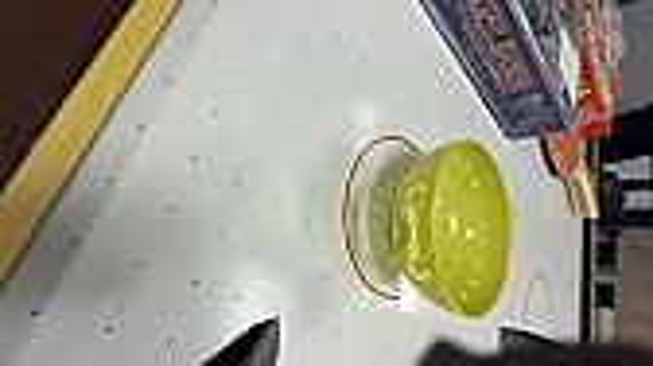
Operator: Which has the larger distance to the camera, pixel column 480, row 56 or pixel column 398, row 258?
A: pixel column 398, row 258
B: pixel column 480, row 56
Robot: B
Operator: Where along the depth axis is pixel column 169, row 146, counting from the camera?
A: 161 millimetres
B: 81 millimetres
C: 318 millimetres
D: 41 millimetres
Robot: A
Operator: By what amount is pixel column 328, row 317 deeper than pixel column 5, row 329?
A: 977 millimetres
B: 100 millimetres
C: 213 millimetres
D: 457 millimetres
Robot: B
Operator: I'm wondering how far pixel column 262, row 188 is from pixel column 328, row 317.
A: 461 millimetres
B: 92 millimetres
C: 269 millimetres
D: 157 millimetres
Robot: B
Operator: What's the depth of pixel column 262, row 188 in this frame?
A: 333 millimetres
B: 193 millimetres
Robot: B
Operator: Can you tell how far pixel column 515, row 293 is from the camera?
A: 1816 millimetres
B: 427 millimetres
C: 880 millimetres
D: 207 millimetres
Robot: B
